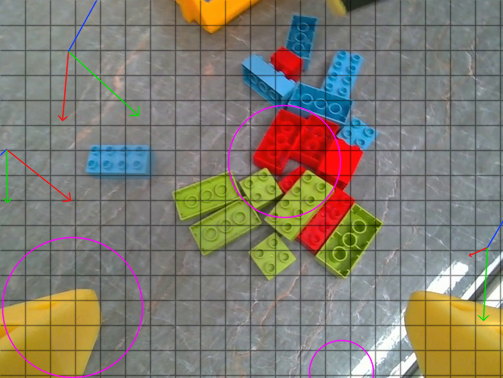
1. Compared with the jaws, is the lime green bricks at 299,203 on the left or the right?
Right
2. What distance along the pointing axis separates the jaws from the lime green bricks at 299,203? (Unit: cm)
Roughly 18.2 centimetres
